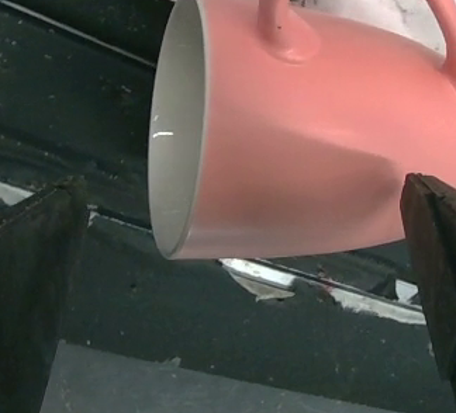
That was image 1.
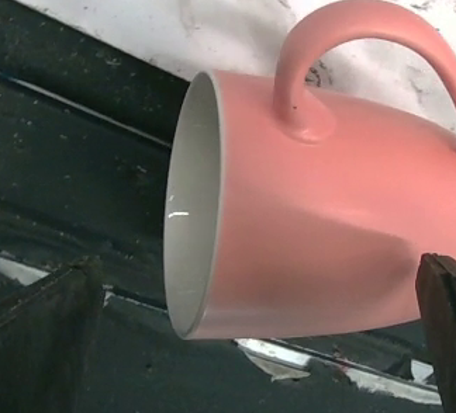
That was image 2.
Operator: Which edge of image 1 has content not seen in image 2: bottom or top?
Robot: bottom
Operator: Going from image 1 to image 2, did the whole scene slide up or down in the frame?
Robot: down
